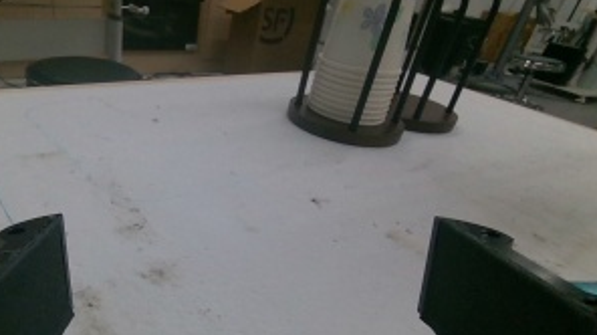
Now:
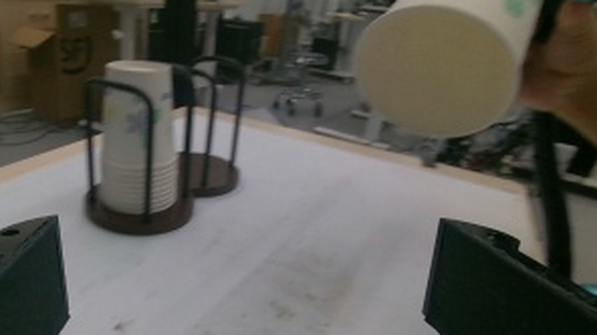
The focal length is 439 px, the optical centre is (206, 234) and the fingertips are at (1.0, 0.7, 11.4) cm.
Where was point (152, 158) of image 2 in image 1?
[379, 62]
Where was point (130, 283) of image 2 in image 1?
[328, 173]
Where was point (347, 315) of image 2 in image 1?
[590, 266]
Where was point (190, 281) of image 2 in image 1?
[393, 188]
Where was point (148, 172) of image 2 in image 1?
[370, 77]
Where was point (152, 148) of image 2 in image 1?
[382, 51]
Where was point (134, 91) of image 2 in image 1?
out of view
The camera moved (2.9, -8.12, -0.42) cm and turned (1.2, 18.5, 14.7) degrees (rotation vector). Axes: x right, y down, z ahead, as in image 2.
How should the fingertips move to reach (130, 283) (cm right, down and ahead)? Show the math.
Match in image 1: (328, 173)
Lens distortion: small
With the camera's turn undone = (328, 173) rotated by (-1.2, -18.5, -14.7) degrees = (167, 174)
Shift in y = 174 − 283 = -109 px
Pixels from centre = 174 − 234 = -60 px
Depth = (focal length × move down − pixels from centre × move ahead) ÷ shift = (439 × (-8.12) − (-60) × (-0.42)) ÷ (-109) = (-3564.68 − 25.2) ÷ (-109) = -3589.88 ÷ (-109) = 32.9 cm
Right of the camera = (x − centre x) × depth ÷ focal length = (130 − 206) × 32.9 ÷ 439 = -5.7 cm
Down from the camera = (y − centre y) × depth ÷ focal length = (283 − 234) × 32.9 ÷ 439 = 3.7 cm
Offset = (right, down, depth) − fingertips = (-5.7, 3.7, 32.9) − (1.0, 0.7, 11.4) = (-6.7, 3.0, 21.5) cm
Between the fingers? no
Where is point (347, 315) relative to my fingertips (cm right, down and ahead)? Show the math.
Match in image 1: (590, 266)
Lens distortion: small
With the camera's turn undone = (590, 266) rotated by (-1.2, -18.5, -14.7) degrees = (388, 204)
Shift in y = 204 − 315 = -111 px
Pixels from centre = 204 − 234 = -30 px
Depth = (focal length × move down − pixels from centre × move ahead) ÷ shift = (439 × (-8.12) − (-30) × (-0.42)) ÷ (-111) = (-3564.68 − 12.6) ÷ (-111) = -3577.28 ÷ (-111) = 32.2 cm
Right of the camera = (x − centre x) × depth ÷ focal length = (347 − 206) × 32.2 ÷ 439 = 10.3 cm
Down from the camera = (y − centre y) × depth ÷ focal length = (315 − 234) × 32.2 ÷ 439 = 5.9 cm
Offset = (right, down, depth) − fingertips = (10.3, 5.9, 32.2) − (1.0, 0.7, 11.4) = (9.3, 5.2, 20.8) cm
Between the fingers? no
